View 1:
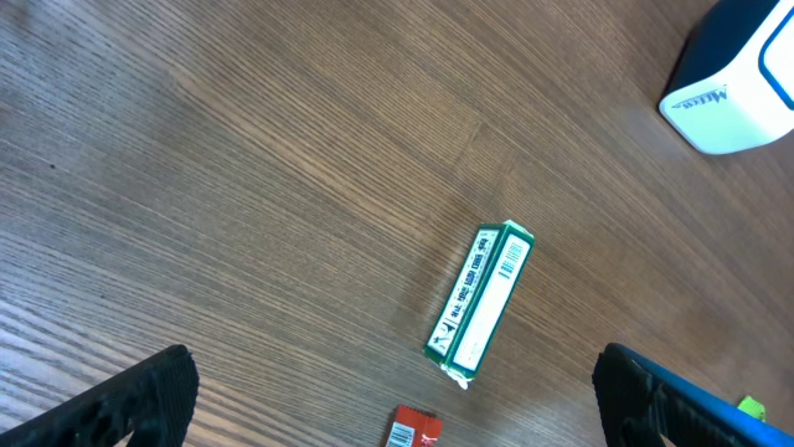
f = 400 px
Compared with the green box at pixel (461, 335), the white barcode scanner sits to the right in the photo.
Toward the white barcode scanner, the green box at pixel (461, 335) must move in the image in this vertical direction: up.
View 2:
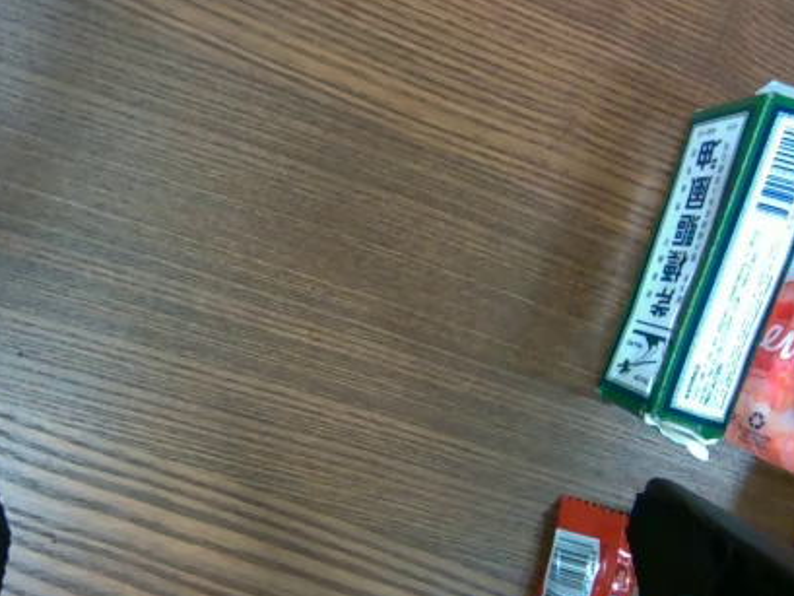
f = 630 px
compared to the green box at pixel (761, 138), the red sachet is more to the left in this shot.
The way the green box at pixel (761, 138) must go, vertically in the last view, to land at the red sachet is down.
